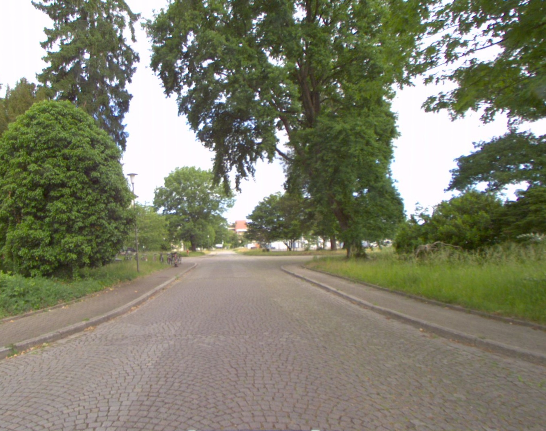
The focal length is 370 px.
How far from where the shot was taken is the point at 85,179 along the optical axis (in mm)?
12398

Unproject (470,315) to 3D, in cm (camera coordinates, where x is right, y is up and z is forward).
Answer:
(386, -208, 843)

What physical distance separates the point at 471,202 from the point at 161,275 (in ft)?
51.6

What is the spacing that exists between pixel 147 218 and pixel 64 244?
43822mm

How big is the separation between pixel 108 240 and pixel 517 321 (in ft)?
37.2

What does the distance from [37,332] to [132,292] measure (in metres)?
6.27

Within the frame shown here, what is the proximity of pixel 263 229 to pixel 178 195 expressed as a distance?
55.6ft

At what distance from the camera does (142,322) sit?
793 centimetres

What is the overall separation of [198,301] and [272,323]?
3802 mm

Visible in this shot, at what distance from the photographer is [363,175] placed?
24.1 m

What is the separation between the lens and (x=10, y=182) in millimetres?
10828

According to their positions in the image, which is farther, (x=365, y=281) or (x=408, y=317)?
(x=365, y=281)

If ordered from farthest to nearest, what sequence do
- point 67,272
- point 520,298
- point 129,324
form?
point 67,272
point 520,298
point 129,324

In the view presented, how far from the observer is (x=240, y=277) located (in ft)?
60.9

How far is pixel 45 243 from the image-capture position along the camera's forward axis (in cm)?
1079

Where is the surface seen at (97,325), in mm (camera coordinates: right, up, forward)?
(-3834, -2372, 7217)

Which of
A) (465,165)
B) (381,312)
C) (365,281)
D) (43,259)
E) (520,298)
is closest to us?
(520,298)

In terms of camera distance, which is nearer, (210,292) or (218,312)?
(218,312)

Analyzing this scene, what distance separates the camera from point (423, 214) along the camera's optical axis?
19945 millimetres

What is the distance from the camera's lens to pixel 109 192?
12069mm

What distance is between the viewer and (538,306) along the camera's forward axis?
819 cm

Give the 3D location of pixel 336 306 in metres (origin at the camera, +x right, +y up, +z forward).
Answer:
(1.60, -2.53, 10.53)

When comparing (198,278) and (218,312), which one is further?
(198,278)
